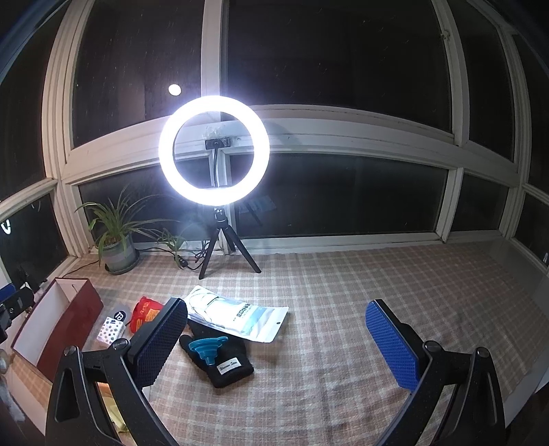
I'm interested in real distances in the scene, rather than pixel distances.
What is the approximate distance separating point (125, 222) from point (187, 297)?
0.38m

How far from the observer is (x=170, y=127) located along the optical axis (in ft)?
1.25

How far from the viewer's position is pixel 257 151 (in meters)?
0.43

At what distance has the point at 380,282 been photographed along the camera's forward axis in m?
0.54

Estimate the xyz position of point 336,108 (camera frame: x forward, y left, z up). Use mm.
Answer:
(529, -181, 387)

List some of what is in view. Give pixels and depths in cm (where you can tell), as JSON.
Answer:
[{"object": "clear pouch", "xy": [236, 315]}, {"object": "glove", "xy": [223, 363], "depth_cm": 32.4}, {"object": "cloth", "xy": [377, 281], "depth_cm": 54.6}]

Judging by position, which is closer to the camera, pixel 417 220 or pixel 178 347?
pixel 178 347

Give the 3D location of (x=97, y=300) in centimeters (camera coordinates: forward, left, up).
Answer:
(41.6, 49.3, -17.2)

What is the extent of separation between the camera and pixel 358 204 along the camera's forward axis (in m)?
0.69

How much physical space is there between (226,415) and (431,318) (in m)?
0.50

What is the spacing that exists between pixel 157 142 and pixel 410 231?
3.179 feet

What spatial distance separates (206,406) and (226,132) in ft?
2.02

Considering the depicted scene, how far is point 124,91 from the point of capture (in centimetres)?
42.9

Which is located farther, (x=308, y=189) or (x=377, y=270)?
(x=308, y=189)

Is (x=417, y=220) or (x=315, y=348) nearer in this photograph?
(x=315, y=348)

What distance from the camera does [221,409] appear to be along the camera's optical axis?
0.851 ft

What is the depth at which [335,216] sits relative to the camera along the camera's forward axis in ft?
2.33

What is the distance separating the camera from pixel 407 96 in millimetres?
496
